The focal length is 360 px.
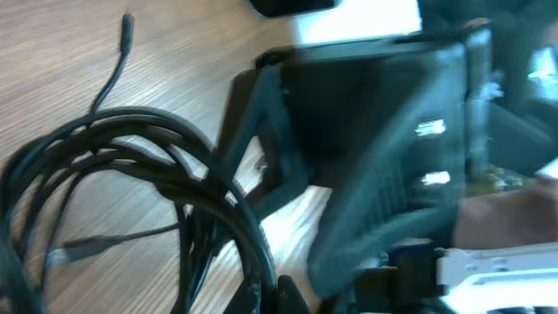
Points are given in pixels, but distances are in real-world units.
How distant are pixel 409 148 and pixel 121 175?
257 millimetres

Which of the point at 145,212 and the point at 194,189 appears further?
the point at 145,212

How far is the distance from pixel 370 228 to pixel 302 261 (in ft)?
1.255

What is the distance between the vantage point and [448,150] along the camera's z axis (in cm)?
12.8

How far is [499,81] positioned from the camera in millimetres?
195

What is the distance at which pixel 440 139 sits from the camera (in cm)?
12.5

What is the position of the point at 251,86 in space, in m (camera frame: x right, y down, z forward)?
(-0.011, -0.029, 0.149)

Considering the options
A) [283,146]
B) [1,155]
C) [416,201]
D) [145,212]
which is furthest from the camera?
[145,212]

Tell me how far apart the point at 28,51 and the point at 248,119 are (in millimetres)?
228

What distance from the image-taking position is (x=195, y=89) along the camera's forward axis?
39.4cm

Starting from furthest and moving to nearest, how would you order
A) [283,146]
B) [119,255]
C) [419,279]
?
[419,279], [119,255], [283,146]

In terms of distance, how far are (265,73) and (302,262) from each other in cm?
37.3

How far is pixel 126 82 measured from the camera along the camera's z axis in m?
0.329

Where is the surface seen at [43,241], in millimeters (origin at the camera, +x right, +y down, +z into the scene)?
(-168, 61, 250)

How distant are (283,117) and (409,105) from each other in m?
0.066

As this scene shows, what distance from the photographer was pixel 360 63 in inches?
5.21

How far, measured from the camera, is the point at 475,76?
128mm

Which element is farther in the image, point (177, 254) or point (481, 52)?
point (177, 254)

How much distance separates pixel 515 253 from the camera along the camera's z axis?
1.282 feet

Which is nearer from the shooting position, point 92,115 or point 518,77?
point 518,77

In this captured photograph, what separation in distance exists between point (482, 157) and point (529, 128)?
7.7 cm

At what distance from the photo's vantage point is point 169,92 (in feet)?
1.200

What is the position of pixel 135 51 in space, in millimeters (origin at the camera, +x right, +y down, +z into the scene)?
(-138, -102, 344)
